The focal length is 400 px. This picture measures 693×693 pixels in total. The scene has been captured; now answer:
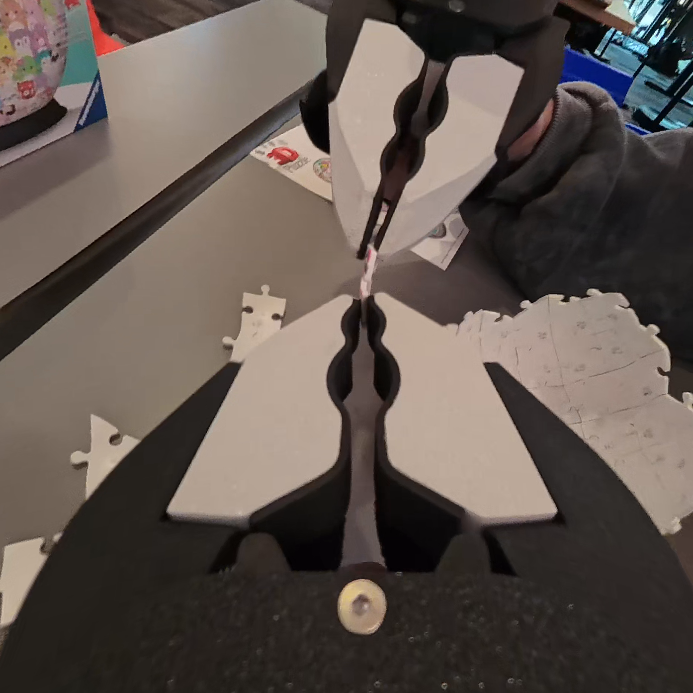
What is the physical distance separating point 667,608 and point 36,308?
28.7 cm

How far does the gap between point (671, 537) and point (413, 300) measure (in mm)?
233

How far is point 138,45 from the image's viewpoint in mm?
419

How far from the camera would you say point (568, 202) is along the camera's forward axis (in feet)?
0.97

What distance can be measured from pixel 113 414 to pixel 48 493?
41 millimetres

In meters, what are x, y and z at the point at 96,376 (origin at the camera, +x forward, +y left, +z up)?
(0.221, 0.131, -0.015)

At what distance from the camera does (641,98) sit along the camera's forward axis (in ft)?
11.08

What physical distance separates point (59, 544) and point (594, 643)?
0.239ft

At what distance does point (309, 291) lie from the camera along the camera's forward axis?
29.1 centimetres

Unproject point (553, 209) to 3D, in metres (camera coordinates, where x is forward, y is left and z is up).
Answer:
(0.303, -0.165, 0.109)

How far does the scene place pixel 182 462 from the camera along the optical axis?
74 mm

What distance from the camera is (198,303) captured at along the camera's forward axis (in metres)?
0.26

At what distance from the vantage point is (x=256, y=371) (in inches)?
3.71

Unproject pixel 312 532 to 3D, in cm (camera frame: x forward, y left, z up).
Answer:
(7.5, 0.6, -3.3)

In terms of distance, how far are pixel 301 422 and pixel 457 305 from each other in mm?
268

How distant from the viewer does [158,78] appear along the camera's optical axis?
1.296 feet

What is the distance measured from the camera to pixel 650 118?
117.55 inches
